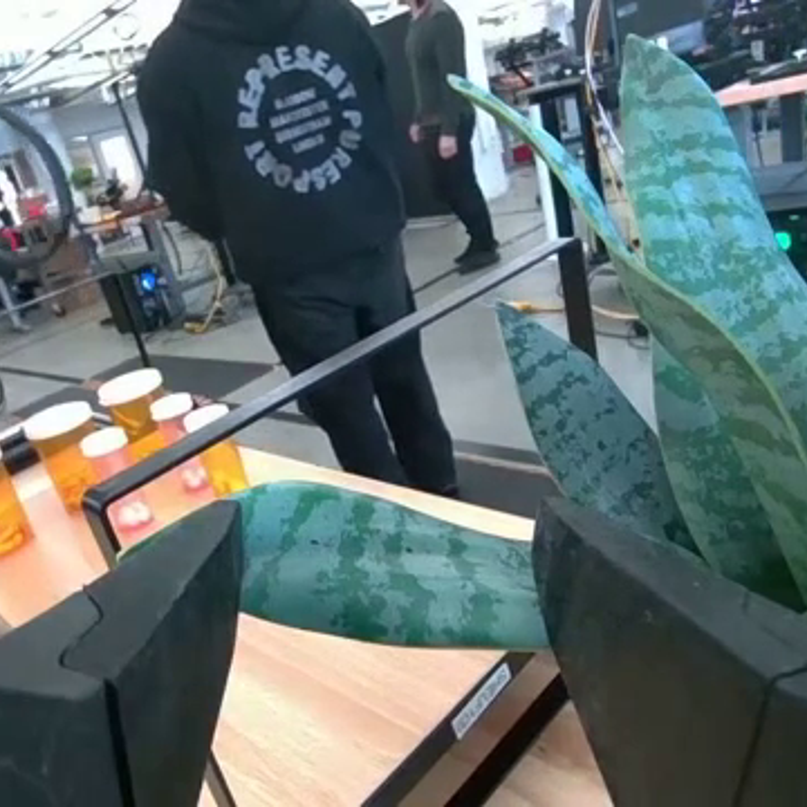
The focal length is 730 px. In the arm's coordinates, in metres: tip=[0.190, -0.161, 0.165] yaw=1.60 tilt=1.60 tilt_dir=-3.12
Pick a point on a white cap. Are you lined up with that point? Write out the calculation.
White cap: at (59, 418)
Spot straight below the gripper: below the picture
Error right in the picture ≈ -0.220 m
Error up in the picture ≈ 0.381 m
Picture right, in the arm's axes = (cos(yaw), sin(yaw)) = (cos(1.60), sin(1.60)) = (-0.029, 1.000)
Picture up, in the arm's axes = (-sin(yaw), cos(yaw)) = (-1.000, -0.029)
Move = error right × picture right + error up × picture up = -0.220 × (-0.029, 1.000) + 0.381 × (-1.000, -0.029) = (-0.375, -0.231) m
Goal = tip + move = (0.190, -0.161) + (-0.375, -0.231) = (-0.185, -0.392) m
Length of the move = √((-0.375)² + (-0.231)²) = 0.440 m
Lined up (within 0.02 m)? 0.440 ≥ 0.02, so no
